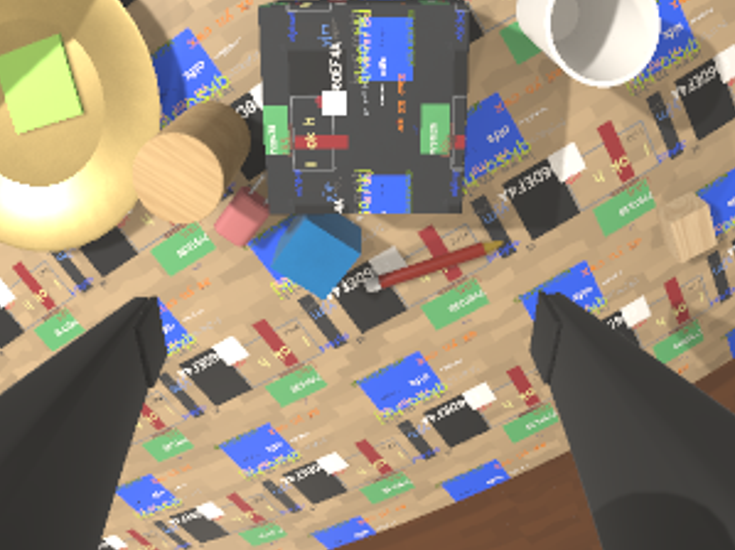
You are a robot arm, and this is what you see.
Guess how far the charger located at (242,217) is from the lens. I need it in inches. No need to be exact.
17 inches
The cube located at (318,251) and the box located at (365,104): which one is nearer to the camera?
the box
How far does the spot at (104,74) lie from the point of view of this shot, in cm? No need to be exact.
38 centimetres
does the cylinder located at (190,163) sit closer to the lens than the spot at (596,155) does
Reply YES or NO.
YES
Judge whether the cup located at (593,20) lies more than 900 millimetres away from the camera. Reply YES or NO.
NO
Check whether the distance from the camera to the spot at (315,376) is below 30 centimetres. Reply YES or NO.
NO
